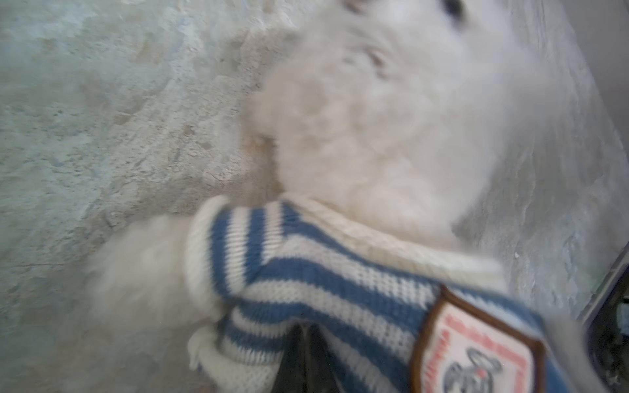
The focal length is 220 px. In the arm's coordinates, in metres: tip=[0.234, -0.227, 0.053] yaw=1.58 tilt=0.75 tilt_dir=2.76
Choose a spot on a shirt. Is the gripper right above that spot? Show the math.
Shirt: pixel (323, 282)
Spot straight below the gripper: (275, 311)
Gap right in the image ~ 0.000 m
Gap up in the image ~ 0.022 m
Image right, in the arm's axes = (cos(yaw), sin(yaw)) = (cos(1.58), sin(1.58)) = (-0.009, 1.000)
Image up, in the arm's axes = (-sin(yaw), cos(yaw)) = (-1.000, -0.009)
Move = gap right * image right + gap up * image up = 0.000 * (-0.009, 1.000) + 0.022 * (-1.000, -0.009) = (-0.022, 0.000) m
New position = tip + move = (0.234, -0.227) + (-0.022, 0.000) = (0.212, -0.227) m
Distance to move = sqrt((-0.022)**2 + 0.000**2) = 0.022 m
Lined up (within 0.02 m)? 0.022 >= 0.02, so no
